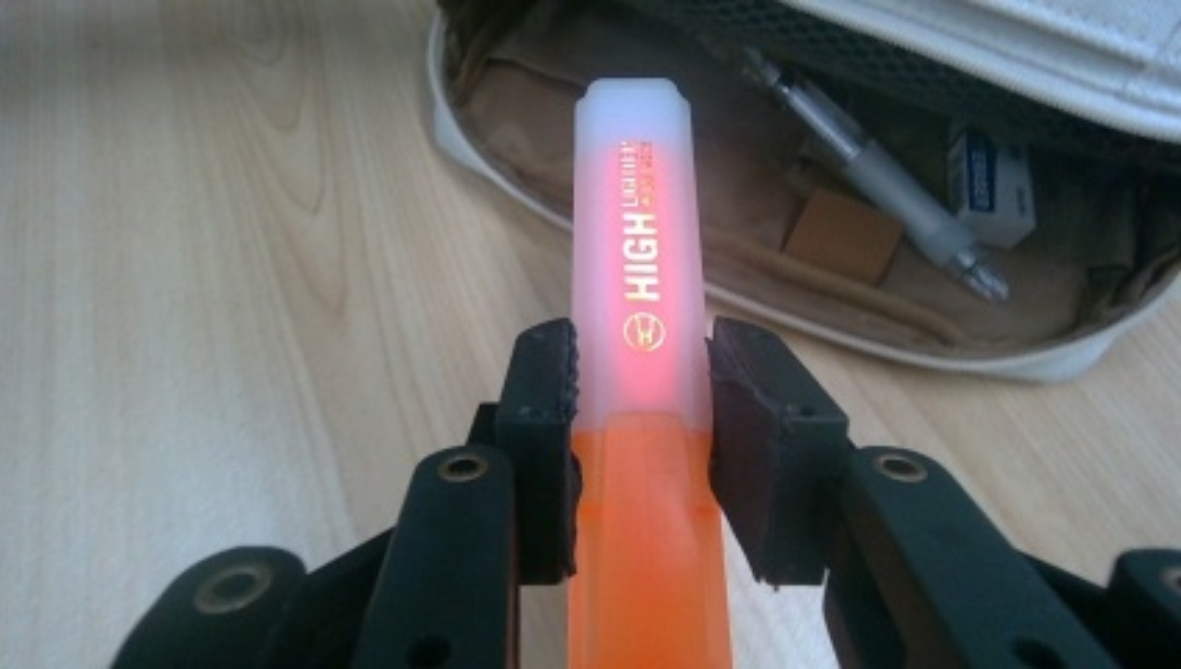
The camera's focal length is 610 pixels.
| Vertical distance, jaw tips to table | 5 cm |
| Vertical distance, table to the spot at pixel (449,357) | 0 cm |
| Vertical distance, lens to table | 15 cm |
